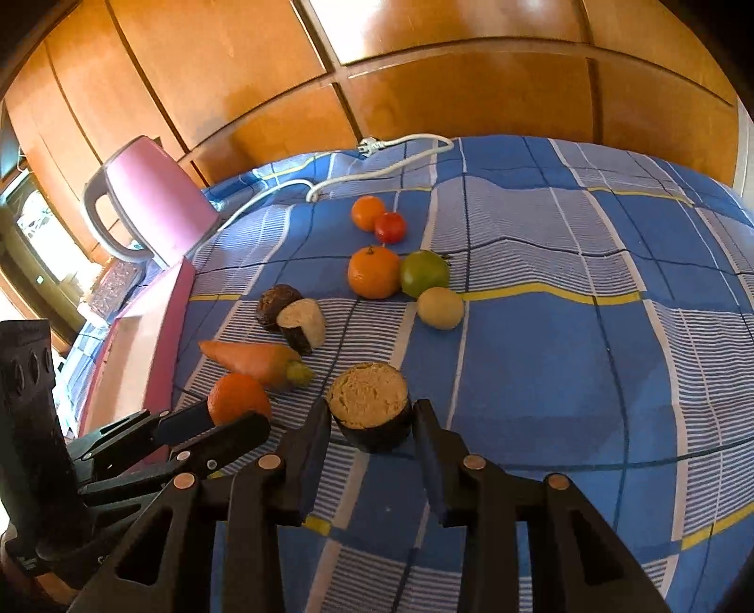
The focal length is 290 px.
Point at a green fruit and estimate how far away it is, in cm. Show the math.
Position in the image: (422, 269)
Edge pixels: (401, 280), (446, 263)
Size in pixels = √((446 − 401)² + (280 − 263)²) = 48 px
Actual size ≈ 3.2 cm
Depth = focal length × actual size ÷ size in pixels = 290 × 3.2 ÷ 48 = 19.3 cm
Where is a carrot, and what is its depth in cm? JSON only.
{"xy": [273, 365], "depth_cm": 16.5}
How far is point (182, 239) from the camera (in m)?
0.378
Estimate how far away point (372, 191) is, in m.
0.310
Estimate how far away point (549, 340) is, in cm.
14.2
